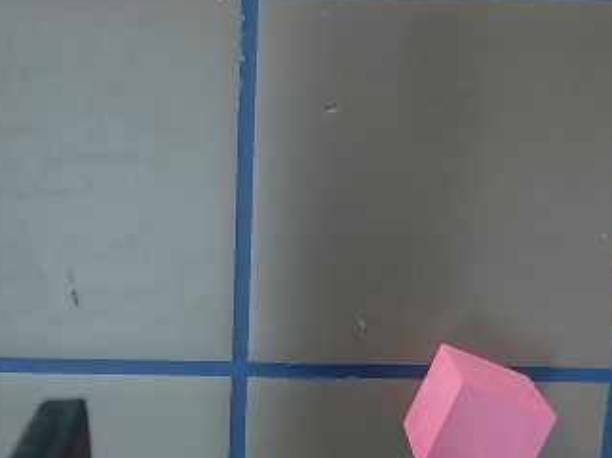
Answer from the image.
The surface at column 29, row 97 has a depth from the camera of 51.3 centimetres.
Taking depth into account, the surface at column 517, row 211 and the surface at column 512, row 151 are 3.8 centimetres apart.
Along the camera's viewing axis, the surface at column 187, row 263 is 53.9 centimetres out.
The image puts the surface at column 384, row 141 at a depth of 52.8 centimetres.
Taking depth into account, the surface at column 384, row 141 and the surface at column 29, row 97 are 21.0 centimetres apart.
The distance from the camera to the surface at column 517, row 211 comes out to 54.1 centimetres.
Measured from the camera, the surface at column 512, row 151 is 53.2 centimetres away.
